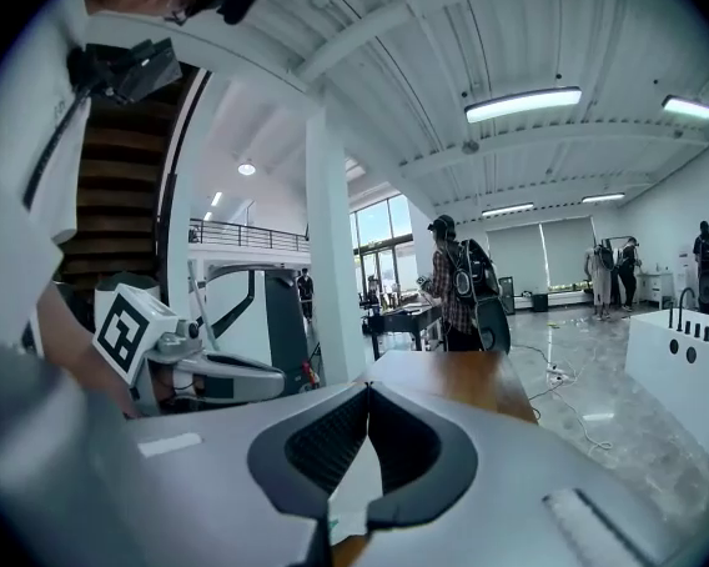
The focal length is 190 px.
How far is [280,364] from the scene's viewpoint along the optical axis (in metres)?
1.225

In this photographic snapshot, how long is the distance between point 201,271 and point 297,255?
3.464 m

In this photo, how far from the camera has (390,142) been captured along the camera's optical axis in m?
2.069

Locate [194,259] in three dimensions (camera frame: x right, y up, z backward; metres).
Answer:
(-4.772, 0.751, -4.724)

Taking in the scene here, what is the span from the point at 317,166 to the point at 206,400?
1.509 m

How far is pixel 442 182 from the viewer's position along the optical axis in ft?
9.861

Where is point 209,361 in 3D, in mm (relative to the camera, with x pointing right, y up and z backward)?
(-145, -75, -154)

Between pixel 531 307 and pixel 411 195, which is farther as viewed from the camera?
pixel 531 307

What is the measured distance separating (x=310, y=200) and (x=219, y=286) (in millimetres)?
866

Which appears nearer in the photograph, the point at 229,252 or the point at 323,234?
the point at 323,234

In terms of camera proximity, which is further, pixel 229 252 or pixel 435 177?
pixel 229 252

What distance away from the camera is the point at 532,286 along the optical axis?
3.570 meters

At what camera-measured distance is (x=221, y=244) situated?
5409 millimetres

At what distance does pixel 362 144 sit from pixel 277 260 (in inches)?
228.81

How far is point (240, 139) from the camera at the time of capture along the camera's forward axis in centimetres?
375.5

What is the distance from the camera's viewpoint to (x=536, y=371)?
4.820ft

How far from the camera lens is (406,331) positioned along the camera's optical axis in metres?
1.469

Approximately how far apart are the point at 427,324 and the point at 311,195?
142.7 cm

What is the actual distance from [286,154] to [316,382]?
5.797m

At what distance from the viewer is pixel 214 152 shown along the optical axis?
3957mm

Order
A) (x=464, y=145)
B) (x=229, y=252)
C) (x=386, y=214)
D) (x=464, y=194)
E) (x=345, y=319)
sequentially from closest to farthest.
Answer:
1. (x=345, y=319)
2. (x=464, y=145)
3. (x=464, y=194)
4. (x=229, y=252)
5. (x=386, y=214)

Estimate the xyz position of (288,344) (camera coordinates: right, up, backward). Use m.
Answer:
(-0.481, -0.437, -1.306)

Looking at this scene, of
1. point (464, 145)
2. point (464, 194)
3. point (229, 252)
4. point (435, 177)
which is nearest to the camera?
point (464, 145)
